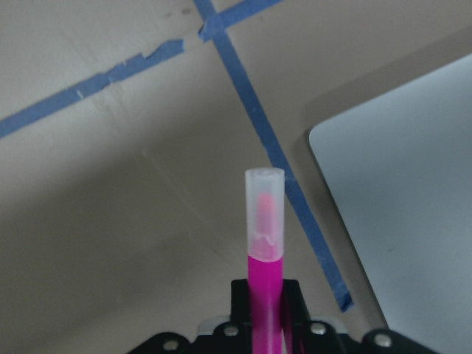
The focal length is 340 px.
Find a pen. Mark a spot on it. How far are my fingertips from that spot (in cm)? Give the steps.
Where the fingertips would meet: at (264, 301), depth ≈ 16.0 cm
Pen: at (264, 182), depth ≈ 13.7 cm
Forward = object depth − fingertip depth = 13.7 − 16.0 = -2.3 cm
Right of the fingertips ≈ -0.2 cm
Down from the fingertips ≈ -5.6 cm
Distance = √(forward² + right² + down²) = √((-2.3)² + (-0.2)² + (-5.6)²) = 6.1 cm
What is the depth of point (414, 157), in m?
0.21
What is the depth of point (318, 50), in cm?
20.8
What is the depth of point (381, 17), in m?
0.21
